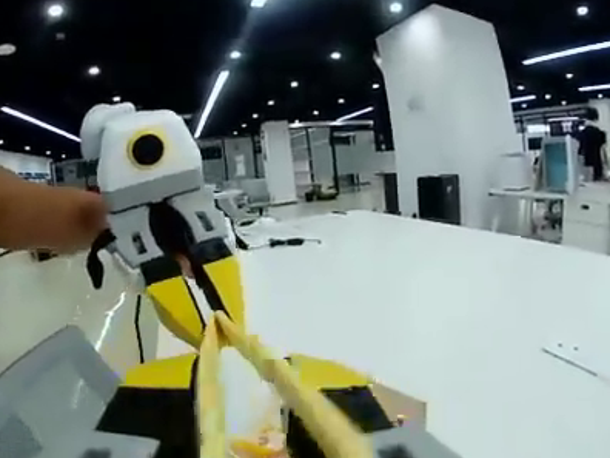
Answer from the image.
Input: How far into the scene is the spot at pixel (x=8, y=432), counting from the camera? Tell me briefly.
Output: About 0.15 metres.
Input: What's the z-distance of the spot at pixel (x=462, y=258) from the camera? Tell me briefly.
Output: 0.91 metres, roughly.
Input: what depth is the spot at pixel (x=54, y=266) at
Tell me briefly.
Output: Around 4.02 metres.
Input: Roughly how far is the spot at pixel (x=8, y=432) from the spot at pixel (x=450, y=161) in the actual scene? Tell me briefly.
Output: Just about 3.26 metres.
